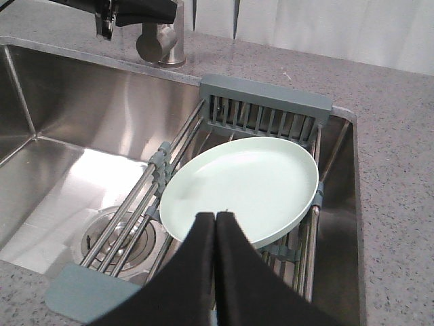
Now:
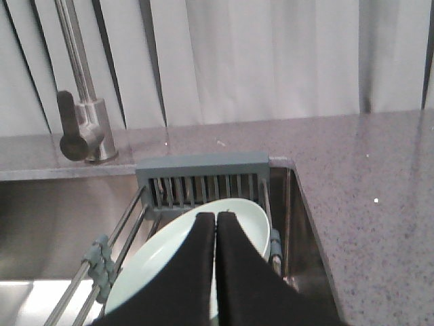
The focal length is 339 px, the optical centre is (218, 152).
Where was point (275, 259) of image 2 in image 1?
[315, 209]
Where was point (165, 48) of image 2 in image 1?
out of view
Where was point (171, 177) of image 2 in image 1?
[231, 99]
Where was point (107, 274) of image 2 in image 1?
[165, 175]
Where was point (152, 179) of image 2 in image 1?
[213, 96]
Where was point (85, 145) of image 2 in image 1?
[159, 49]
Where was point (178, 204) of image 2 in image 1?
[231, 123]
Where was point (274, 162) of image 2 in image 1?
[336, 111]
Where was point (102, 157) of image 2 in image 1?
[170, 61]
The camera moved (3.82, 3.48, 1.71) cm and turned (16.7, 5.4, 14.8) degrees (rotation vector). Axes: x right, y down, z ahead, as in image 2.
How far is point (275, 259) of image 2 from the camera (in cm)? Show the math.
In image 1: (315, 209)
Lens distortion: small
Without the rotation = (315, 209) rotated by (-16.7, -5.4, -14.8) degrees = (313, 289)
Parallax in x = 313 - 275 = 38 px
Pixels from centre = 313 - 218 = 95 px
Depth = (focal length * move right - pixels from centre * move ahead) / parallax = (339 * 3.82 - 95 * 1.71) / 38 = (1294.98 - 162.45) / 38 = 1132.53 / 38 = 29.8 cm
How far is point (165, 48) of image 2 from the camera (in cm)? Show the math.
In image 1: out of view, so can't triangulate
Depth by eye: about 59.6 cm
